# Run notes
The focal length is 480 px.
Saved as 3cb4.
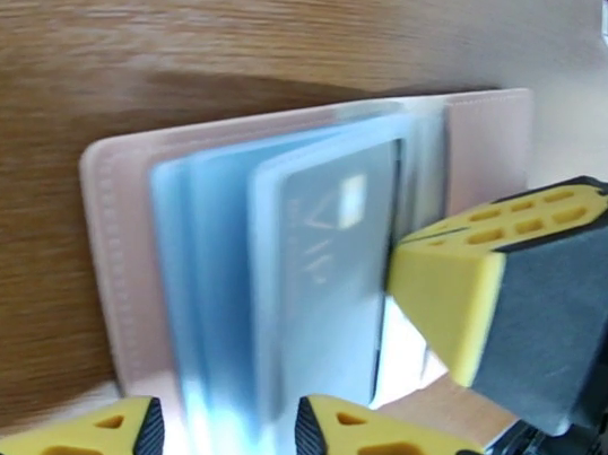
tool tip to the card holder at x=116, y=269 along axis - 1.2 cm.
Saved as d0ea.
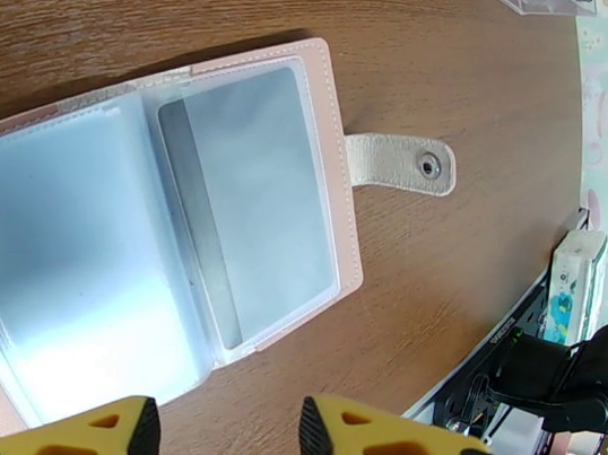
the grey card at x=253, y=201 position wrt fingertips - 0.4 cm right; 0.3 cm up; 7.9 cm forward.
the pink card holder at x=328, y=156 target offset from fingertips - 3.3 cm right; 0.9 cm up; 10.1 cm forward.
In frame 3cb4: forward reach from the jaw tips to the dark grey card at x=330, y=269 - 2.4 cm.
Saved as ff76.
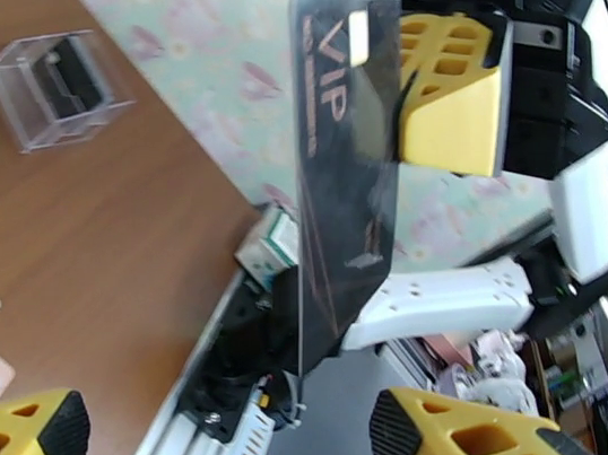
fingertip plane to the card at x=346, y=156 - 2.9 cm.
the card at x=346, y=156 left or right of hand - Right.
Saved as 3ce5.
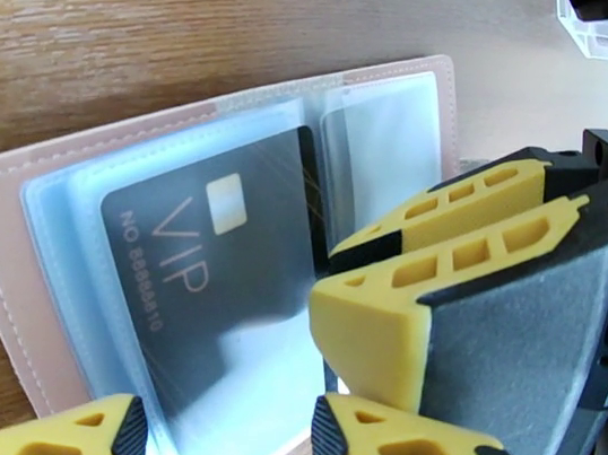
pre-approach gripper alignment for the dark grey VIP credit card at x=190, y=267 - 1.2 cm left; 2.3 cm up.
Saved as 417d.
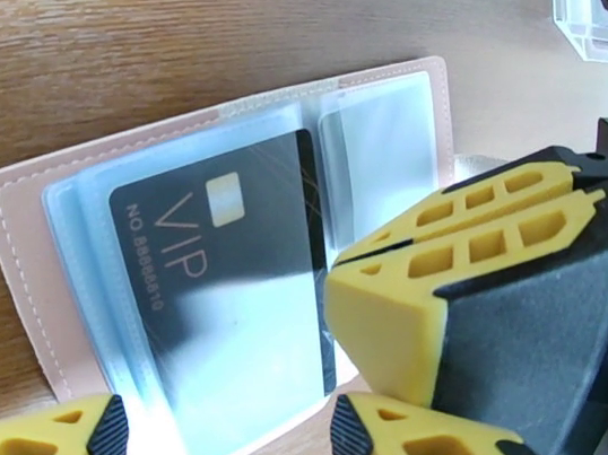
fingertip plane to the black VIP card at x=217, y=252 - 3.6 cm.
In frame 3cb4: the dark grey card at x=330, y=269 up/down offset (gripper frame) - 1.8 cm up.
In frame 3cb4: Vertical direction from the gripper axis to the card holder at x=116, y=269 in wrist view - Up.
